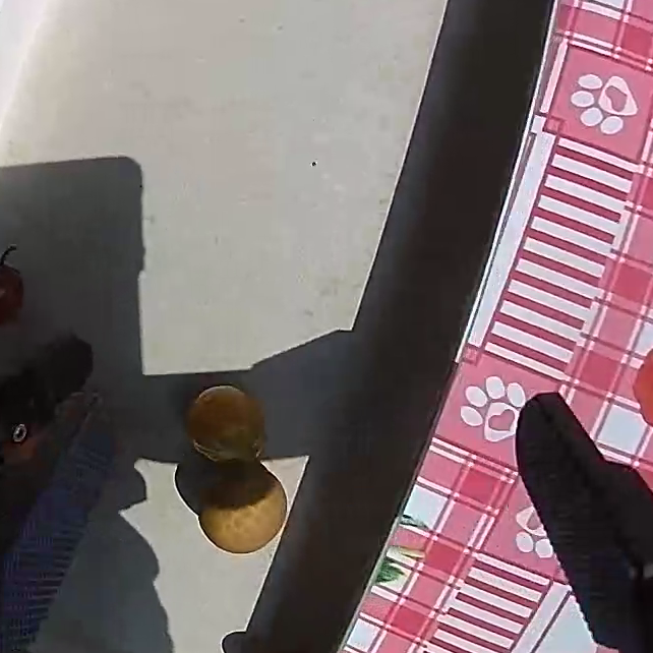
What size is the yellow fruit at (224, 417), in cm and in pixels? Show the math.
Actual size ≈ 2.3 cm
Opposite edges: (224, 384), (224, 460)
Size in pixels = 460 - 384 = 76 px
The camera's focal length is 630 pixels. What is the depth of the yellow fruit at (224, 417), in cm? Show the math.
Distance = focal length * actual size / size in pixels = 630 * 2.3 / 76 = 19.1 cm
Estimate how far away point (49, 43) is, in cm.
24.3
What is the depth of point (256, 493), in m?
0.171
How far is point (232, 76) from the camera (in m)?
0.210
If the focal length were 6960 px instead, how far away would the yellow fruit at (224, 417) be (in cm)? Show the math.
Distance = focal length * actual size / size in pixels = 6960 * 2.3 / 76 = 210.6 cm
